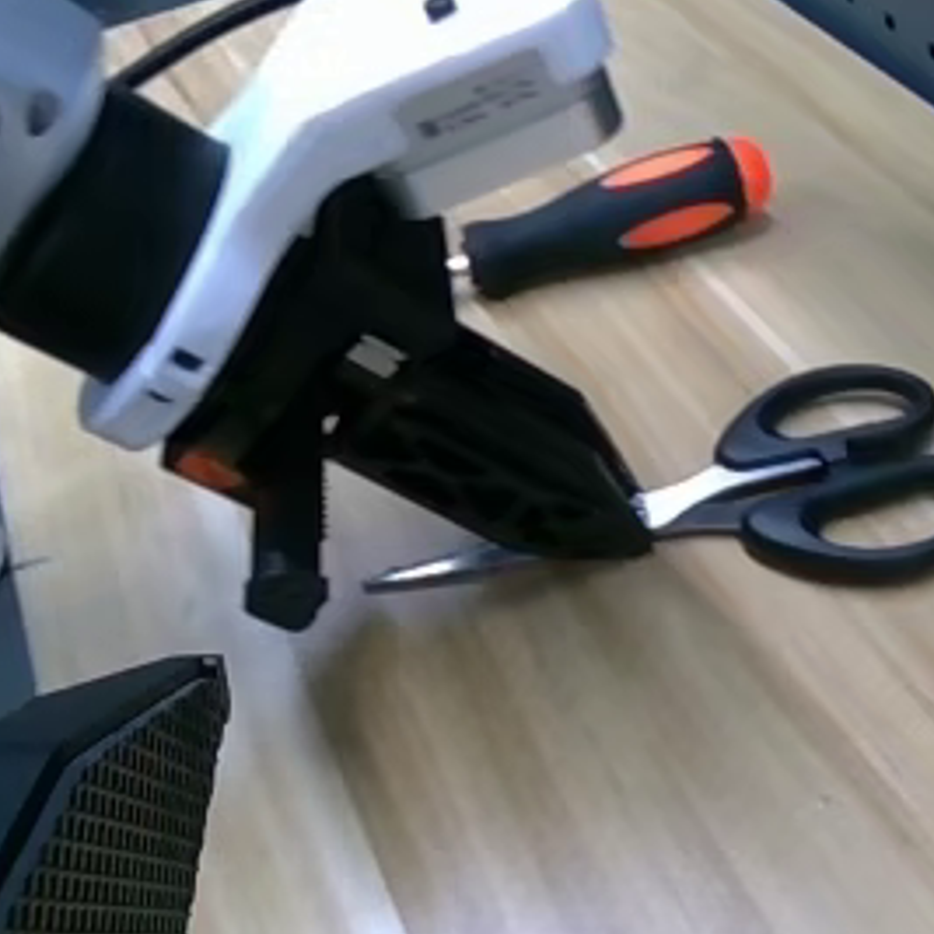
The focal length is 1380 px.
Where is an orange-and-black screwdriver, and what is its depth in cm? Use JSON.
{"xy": [687, 194], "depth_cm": 36.8}
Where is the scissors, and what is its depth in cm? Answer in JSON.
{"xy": [771, 491], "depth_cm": 30.8}
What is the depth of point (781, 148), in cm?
40.8
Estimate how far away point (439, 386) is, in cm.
26.1
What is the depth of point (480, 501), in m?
0.286
